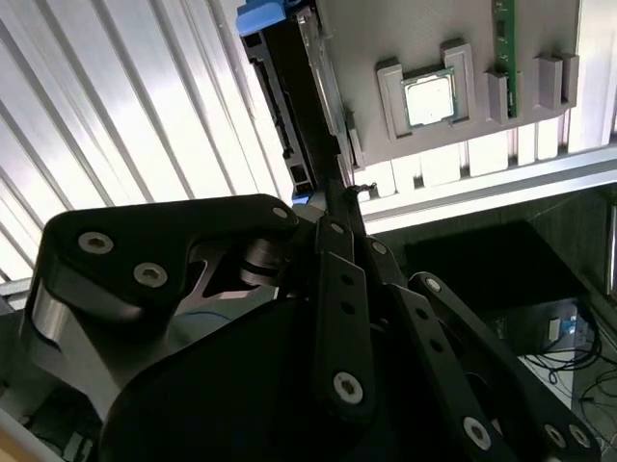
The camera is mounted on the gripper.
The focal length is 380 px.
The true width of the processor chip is 3.3 cm.
